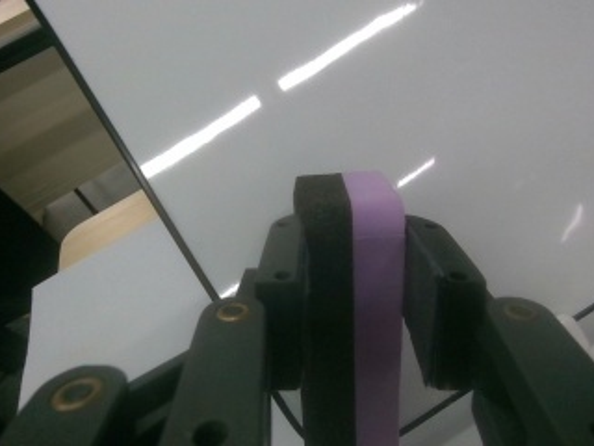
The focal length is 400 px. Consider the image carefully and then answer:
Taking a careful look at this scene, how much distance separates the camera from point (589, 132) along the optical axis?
16.9 cm

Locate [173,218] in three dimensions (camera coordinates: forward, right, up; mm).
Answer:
(164, -49, 2)

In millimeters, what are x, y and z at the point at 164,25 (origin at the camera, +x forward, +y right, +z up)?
(161, -52, 78)

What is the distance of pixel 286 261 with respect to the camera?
0.276 feet

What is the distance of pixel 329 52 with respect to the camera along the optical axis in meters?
0.163

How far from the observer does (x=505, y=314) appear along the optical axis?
6.9cm

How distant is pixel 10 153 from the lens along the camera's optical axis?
1284 mm

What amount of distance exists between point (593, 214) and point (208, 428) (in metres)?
0.190

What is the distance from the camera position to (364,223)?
0.095 meters

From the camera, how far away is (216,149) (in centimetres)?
16.4

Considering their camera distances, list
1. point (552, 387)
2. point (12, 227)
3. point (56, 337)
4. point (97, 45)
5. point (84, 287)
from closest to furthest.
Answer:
point (552, 387), point (97, 45), point (56, 337), point (84, 287), point (12, 227)

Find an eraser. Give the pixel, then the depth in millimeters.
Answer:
(359, 307), 99 millimeters

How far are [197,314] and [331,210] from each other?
0.733 ft

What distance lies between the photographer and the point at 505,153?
167mm

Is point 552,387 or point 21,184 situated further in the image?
point 21,184

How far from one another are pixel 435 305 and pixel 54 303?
1.207 ft

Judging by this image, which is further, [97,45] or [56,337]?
[56,337]
